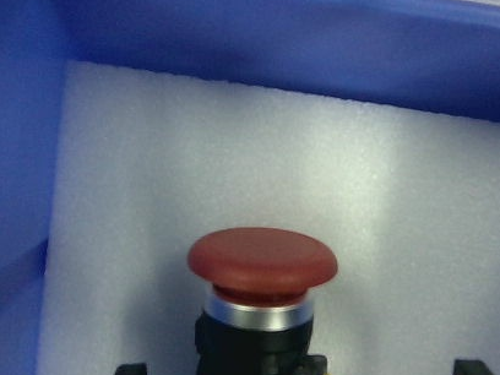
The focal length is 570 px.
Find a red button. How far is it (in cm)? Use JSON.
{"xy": [255, 265], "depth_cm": 13.7}
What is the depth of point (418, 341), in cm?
17.5
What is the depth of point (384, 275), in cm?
17.2
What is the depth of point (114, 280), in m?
0.17
